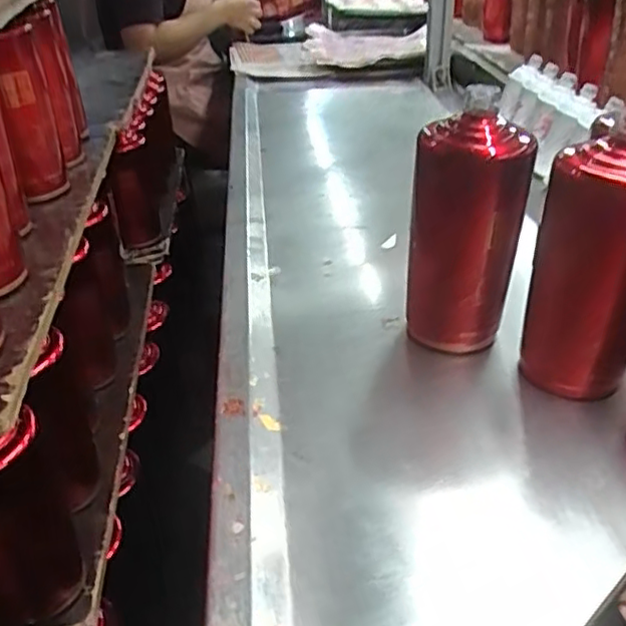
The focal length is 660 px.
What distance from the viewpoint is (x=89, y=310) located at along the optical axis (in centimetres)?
73.0

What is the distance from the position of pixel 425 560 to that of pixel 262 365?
205 millimetres

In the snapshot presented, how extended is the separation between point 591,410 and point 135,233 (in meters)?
0.94

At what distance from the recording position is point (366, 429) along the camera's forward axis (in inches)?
17.94

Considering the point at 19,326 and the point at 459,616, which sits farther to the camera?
the point at 19,326

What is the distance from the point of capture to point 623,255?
415mm

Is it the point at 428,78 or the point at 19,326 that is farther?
the point at 428,78

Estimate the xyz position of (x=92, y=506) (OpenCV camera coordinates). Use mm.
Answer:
(-204, 179, 613)

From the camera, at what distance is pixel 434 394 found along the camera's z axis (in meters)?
0.49

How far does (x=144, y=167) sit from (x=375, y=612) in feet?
2.76

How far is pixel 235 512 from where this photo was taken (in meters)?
0.40

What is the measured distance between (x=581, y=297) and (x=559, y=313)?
0.02m

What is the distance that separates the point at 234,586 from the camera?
35.3cm

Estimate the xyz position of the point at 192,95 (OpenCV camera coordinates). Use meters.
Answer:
(-0.242, -0.434, 1.323)

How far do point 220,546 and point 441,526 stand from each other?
129 mm

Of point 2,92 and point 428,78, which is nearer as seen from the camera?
point 2,92

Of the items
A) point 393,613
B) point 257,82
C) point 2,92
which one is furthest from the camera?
point 257,82

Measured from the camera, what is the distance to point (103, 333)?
0.78m

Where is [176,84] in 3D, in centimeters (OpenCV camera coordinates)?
(-29.3, -48.8, 141.3)

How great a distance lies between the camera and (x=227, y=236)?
718 mm

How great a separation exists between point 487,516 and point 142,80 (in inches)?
35.09

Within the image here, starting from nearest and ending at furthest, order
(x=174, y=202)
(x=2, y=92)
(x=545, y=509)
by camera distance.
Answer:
(x=545, y=509) → (x=2, y=92) → (x=174, y=202)

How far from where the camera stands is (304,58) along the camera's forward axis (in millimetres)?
1251
